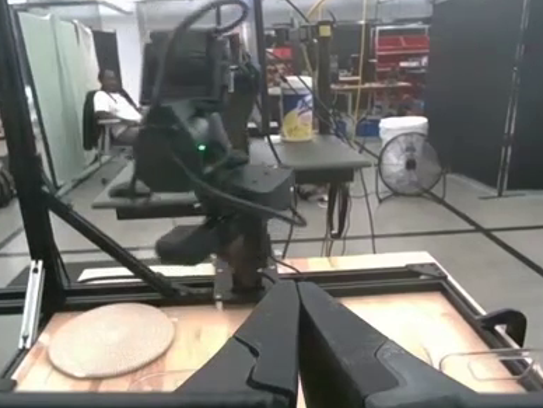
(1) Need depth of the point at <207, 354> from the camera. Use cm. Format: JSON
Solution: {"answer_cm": 66.9}
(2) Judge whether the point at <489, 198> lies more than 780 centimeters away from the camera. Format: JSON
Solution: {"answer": false}
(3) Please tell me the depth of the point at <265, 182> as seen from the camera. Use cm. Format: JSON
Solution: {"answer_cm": 47.3}
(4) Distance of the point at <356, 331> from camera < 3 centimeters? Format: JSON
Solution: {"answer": false}
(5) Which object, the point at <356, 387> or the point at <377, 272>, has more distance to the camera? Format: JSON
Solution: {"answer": "point at <377, 272>"}
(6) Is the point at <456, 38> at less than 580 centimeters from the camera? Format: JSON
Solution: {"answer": true}
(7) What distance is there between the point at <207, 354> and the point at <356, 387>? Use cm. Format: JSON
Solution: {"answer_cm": 64.9}
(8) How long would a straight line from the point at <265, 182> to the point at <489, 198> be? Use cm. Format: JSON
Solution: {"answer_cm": 394.0}
